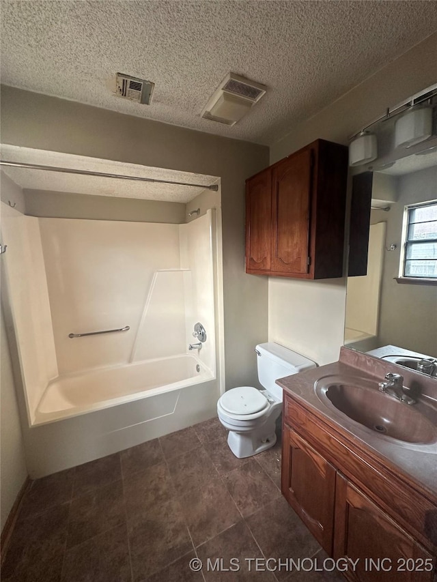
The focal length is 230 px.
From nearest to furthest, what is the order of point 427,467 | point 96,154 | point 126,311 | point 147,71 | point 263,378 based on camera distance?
point 427,467 → point 147,71 → point 96,154 → point 263,378 → point 126,311

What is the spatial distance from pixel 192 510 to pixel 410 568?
1102mm

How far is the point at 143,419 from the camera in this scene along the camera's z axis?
74.4 inches

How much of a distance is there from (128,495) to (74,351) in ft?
4.97

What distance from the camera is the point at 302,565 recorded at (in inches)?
44.2

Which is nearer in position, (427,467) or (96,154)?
(427,467)

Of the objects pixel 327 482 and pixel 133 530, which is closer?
pixel 327 482

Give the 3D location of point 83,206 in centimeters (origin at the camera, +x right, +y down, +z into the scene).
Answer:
(-139, -87, 235)

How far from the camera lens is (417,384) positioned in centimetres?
115

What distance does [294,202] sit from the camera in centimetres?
148

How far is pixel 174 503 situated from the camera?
4.70 feet

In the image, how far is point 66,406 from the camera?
86.7 inches

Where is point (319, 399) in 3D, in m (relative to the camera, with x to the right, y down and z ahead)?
(0.49, 0.53, 1.12)

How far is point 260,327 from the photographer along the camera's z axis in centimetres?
221

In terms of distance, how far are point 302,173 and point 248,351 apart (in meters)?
1.54

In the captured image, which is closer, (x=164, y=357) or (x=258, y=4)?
(x=258, y=4)

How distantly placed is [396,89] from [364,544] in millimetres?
2082

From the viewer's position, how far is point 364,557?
2.98 ft

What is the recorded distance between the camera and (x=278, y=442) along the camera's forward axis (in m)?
1.89

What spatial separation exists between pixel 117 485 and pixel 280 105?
277 centimetres

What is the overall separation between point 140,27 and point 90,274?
6.67ft

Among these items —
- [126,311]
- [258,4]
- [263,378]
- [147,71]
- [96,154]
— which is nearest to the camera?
[258,4]

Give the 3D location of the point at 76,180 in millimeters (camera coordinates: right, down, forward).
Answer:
(-1172, -915, 1886)
